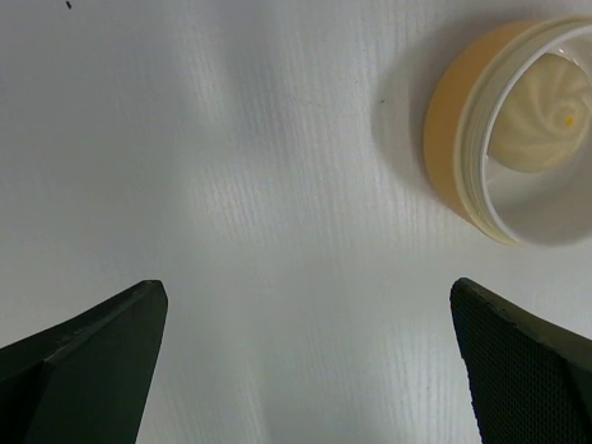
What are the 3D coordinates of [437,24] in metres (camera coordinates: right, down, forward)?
(0.072, -0.101, 0.253)

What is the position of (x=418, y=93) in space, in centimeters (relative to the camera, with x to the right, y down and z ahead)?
(6.5, -6.8, 26.3)

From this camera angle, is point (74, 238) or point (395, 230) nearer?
point (74, 238)

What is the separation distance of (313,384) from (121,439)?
0.208 meters

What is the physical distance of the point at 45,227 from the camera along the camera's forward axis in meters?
0.237

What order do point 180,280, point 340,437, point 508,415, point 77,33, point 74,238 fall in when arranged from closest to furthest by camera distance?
point 508,415
point 77,33
point 74,238
point 180,280
point 340,437

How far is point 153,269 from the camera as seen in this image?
0.258 m

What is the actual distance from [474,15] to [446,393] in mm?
245

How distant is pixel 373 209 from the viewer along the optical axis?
0.918 feet

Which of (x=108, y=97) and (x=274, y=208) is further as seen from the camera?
(x=274, y=208)

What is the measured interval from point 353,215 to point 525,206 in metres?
0.101

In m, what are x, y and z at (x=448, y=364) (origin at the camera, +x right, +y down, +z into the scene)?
(0.104, 0.097, 0.336)

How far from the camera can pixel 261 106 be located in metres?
0.244

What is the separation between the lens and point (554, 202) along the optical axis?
282mm

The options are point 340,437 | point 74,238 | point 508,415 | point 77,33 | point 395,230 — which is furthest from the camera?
point 340,437

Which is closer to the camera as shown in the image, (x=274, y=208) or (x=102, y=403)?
(x=102, y=403)

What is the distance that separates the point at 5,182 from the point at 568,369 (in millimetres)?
232

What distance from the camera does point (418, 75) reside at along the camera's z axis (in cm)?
25.9

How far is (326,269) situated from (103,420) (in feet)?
0.619

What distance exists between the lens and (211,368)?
0.288 metres

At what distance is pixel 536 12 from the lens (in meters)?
0.265

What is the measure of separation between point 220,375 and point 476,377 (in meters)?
0.195

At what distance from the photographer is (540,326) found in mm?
103
